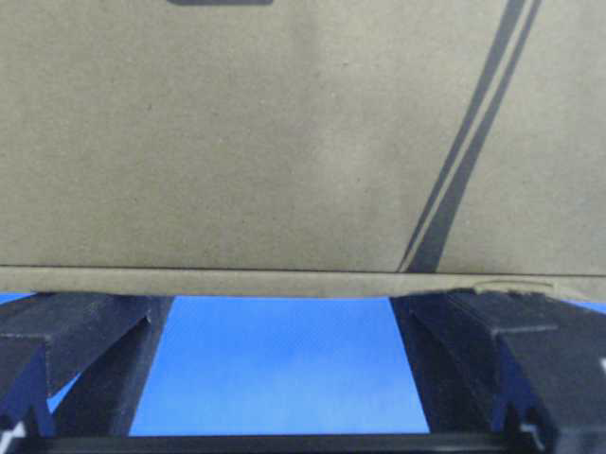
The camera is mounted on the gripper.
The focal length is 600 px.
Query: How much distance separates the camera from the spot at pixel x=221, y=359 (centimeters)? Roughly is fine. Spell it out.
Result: twenty-one centimetres
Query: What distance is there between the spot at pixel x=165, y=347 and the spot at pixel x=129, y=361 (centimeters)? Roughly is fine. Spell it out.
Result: eight centimetres
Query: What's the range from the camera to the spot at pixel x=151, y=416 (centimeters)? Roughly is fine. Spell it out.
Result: twenty-one centimetres
